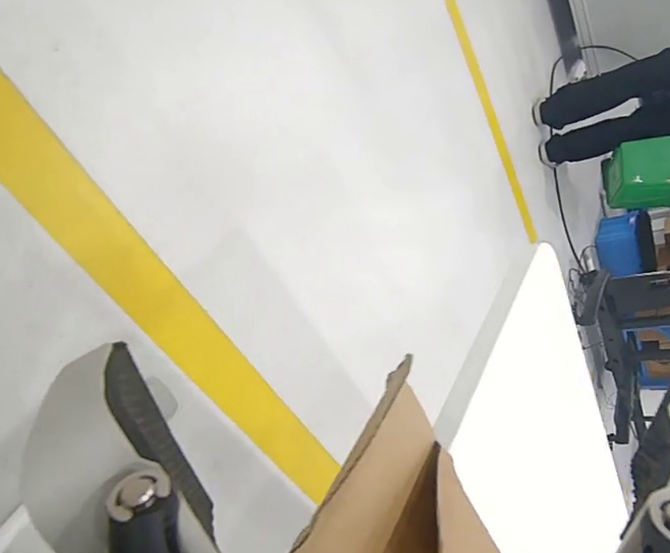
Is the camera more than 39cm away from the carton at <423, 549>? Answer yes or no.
no
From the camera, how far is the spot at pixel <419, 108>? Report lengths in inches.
58.2
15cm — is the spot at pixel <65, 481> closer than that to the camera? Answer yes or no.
yes
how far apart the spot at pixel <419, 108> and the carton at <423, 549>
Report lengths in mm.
1442
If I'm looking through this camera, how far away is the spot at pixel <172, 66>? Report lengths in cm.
89.2
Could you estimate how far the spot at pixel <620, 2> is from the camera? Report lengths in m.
2.616
